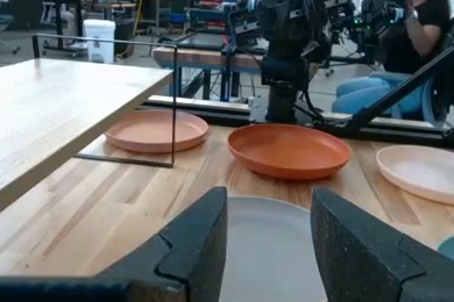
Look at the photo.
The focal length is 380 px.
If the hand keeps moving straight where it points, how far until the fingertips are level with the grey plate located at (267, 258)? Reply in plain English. Estimated 220 millimeters.
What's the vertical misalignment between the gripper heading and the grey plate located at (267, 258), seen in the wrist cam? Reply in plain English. A correction of 187 millimeters down.
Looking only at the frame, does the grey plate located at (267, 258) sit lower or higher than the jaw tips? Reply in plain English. In the frame, the grey plate located at (267, 258) appears lower than the jaw tips.
